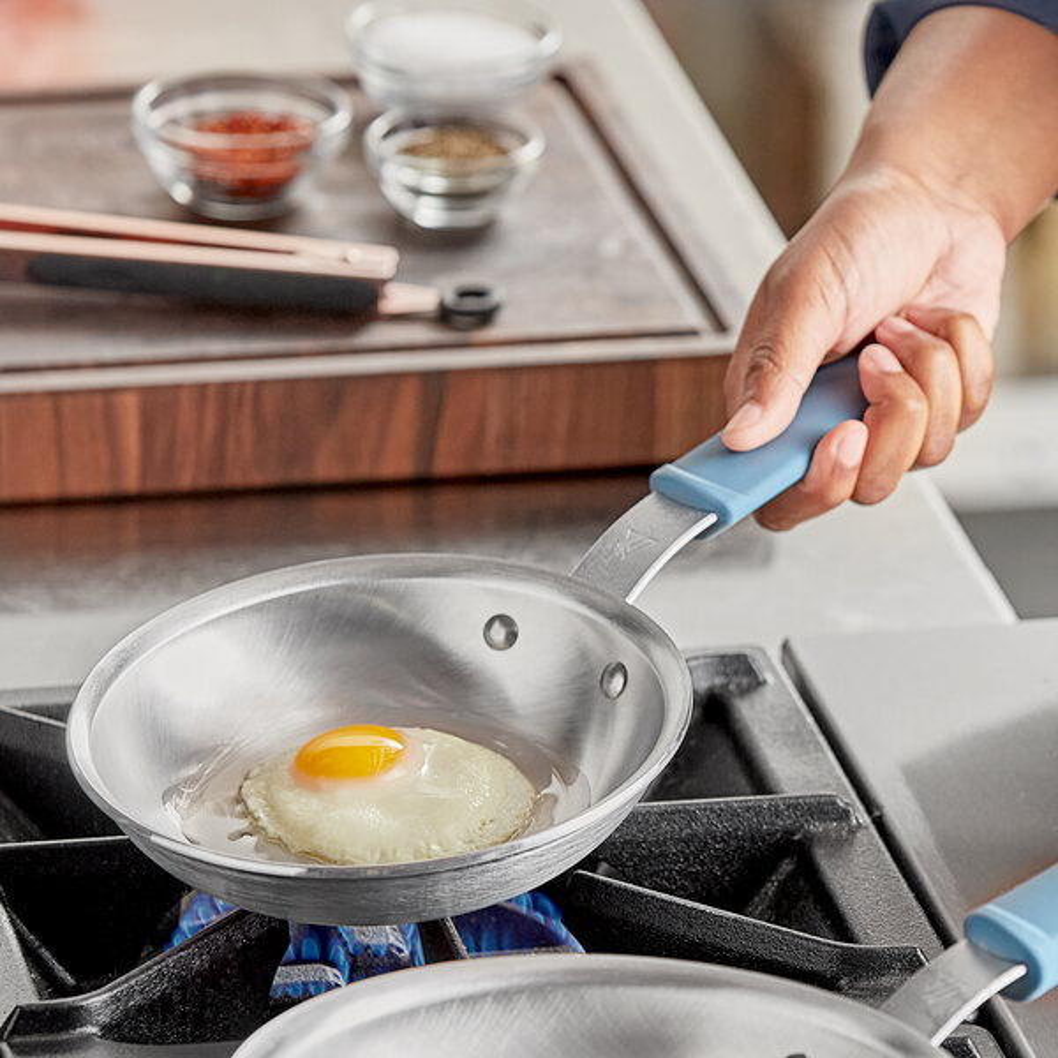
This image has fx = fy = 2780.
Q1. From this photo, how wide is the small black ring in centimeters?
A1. 2.4 cm.

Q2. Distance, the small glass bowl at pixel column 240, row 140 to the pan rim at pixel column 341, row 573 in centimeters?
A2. 39.4 cm.

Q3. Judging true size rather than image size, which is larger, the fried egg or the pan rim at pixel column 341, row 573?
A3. The pan rim.

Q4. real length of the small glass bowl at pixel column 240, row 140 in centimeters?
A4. 8.9 cm.

